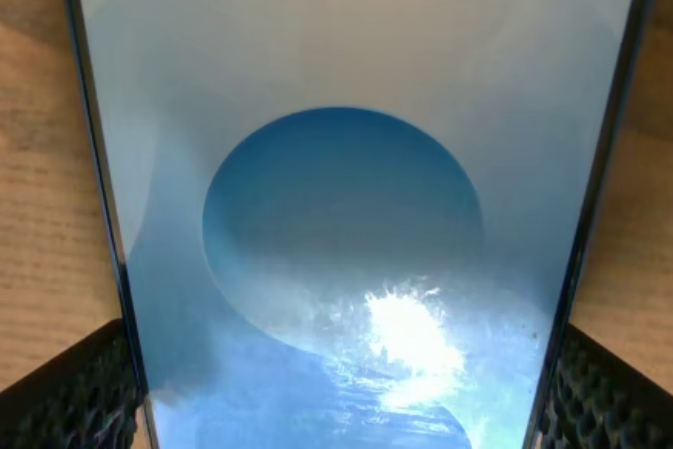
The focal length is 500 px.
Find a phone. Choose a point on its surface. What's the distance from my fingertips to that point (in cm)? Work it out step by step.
Where the fingertips would meet: at (341, 349), depth ≈ 9.5 cm
Phone: at (354, 54), depth ≈ 6.8 cm
Forward = object depth - fingertip depth = 6.8 - 9.5 = -2.7 cm
Right of the fingertips ≈ 0.2 cm
Down from the fingertips ≈ -5.0 cm
Total distance = √(forward² + right² + down²) = √((-2.7)² + 0.2² + (-5.0)²) = 5.7 cm
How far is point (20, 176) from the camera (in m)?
0.085
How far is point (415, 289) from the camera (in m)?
0.082
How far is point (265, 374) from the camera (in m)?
0.089
